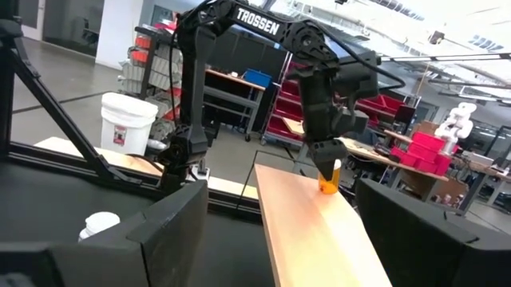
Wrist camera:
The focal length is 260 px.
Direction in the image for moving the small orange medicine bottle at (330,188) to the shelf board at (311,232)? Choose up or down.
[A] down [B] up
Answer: A
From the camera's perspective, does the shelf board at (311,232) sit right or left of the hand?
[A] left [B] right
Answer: B
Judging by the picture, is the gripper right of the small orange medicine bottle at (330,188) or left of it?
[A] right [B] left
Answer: B
